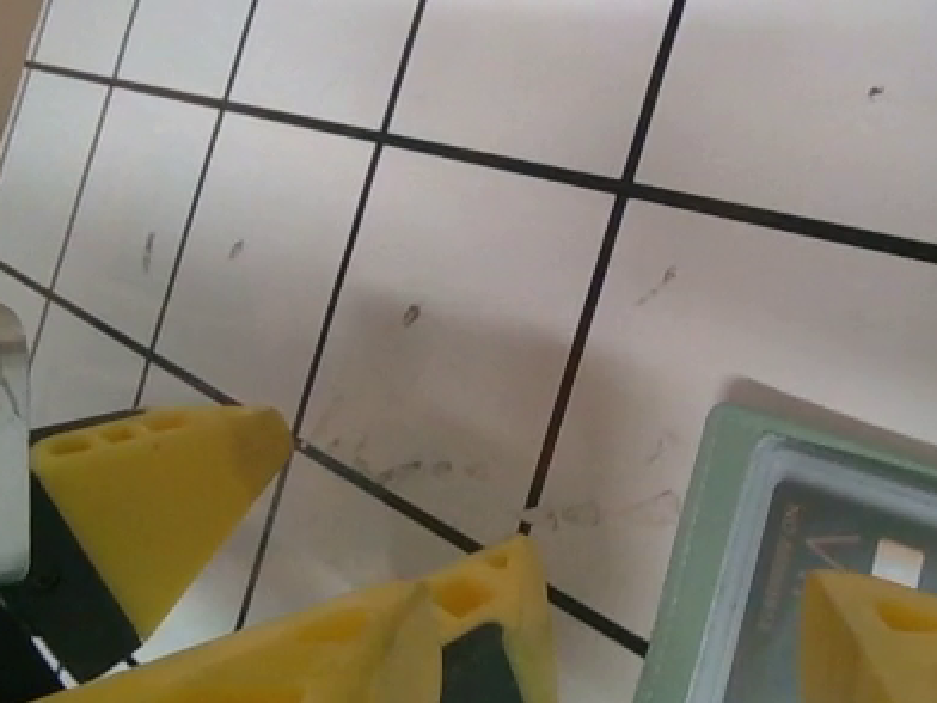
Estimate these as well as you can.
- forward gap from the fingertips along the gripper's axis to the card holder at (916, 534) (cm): 7.0
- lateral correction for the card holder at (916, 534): right
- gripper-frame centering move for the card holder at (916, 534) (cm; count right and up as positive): (5.9, -5.1)
